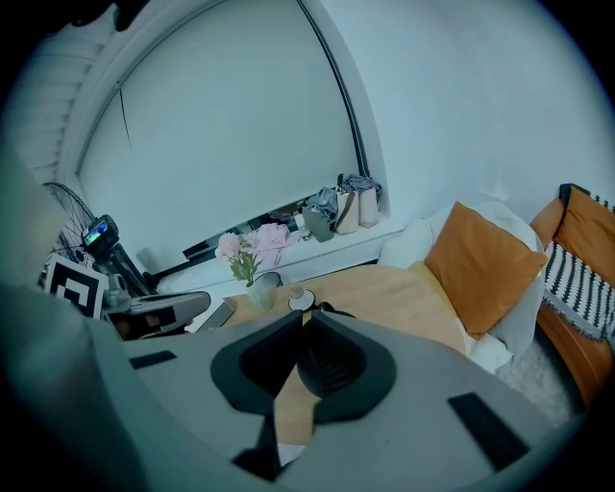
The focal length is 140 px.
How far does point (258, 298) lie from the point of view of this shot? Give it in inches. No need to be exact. 17 inches
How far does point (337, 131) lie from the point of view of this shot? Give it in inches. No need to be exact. 32 inches
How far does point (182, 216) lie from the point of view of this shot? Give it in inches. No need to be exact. 37 inches
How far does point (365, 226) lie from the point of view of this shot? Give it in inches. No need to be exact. 35 inches
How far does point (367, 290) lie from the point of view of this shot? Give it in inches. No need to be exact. 17 inches
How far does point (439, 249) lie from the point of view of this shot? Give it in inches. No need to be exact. 23 inches
